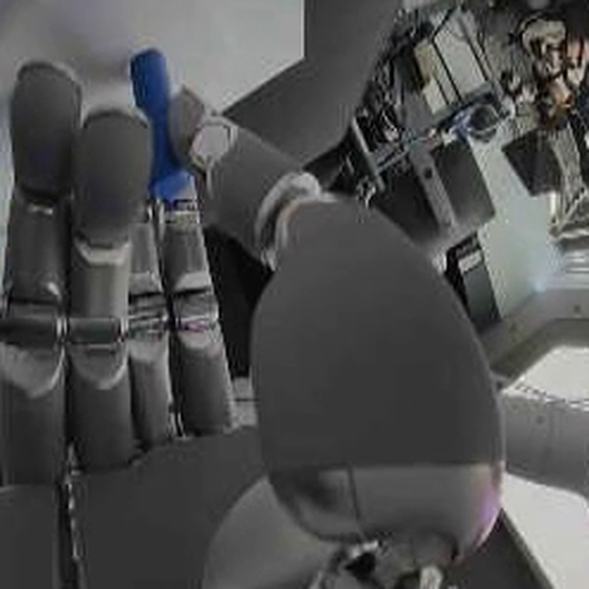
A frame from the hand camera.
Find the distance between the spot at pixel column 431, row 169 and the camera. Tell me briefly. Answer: 45.4 inches or so.
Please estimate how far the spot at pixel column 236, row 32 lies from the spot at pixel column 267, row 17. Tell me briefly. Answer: Somewhere around 0.7 inches.
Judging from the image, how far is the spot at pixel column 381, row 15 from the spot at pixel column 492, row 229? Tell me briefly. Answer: Around 142.8 inches, point to point.
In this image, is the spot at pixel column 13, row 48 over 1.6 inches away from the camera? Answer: yes
